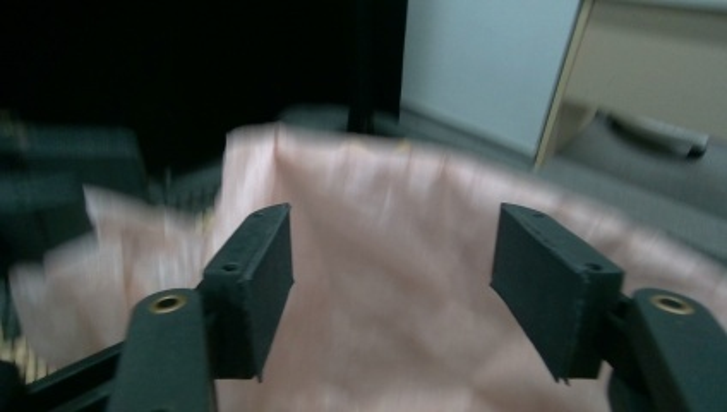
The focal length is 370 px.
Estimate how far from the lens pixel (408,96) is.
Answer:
The camera is 191 cm from pixel (408,96).
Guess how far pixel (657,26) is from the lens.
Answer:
Roughly 110 cm.
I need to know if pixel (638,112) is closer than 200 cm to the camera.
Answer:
yes
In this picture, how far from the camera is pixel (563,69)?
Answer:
The depth is 133 cm.
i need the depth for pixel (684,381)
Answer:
Depth: 5 cm.
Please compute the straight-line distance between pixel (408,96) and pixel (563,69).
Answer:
Straight line: 76 cm.
